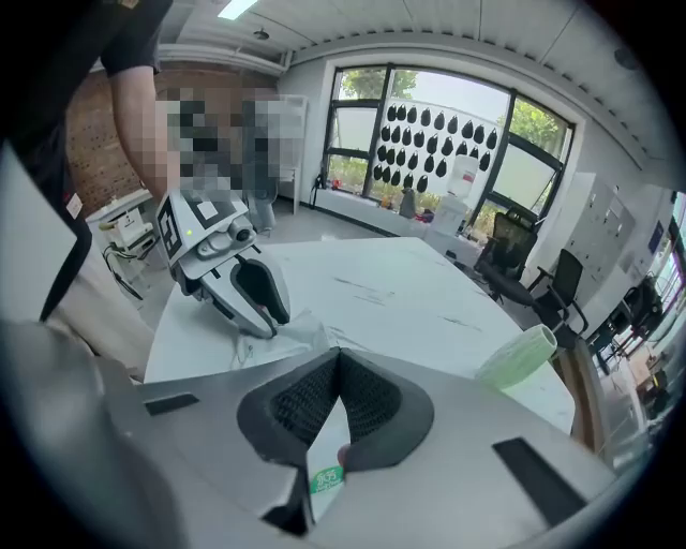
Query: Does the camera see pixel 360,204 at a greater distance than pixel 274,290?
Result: Yep
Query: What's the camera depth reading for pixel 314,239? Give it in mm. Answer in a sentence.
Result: The depth of pixel 314,239 is 2095 millimeters.
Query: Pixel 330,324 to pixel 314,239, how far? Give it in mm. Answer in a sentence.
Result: The real-world distance between pixel 330,324 and pixel 314,239 is approximately 1952 millimeters.
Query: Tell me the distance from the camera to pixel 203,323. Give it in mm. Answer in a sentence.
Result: Pixel 203,323 appears at a camera distance of 192 millimeters.
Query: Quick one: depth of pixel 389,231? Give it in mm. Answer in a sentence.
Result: The z-distance from the camera to pixel 389,231 is 2341 millimeters.
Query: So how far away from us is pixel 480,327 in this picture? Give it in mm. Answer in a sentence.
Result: Judging by eye, pixel 480,327 is 278 millimeters from the camera.
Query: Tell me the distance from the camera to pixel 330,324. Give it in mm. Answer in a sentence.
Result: The depth of pixel 330,324 is 246 millimeters.
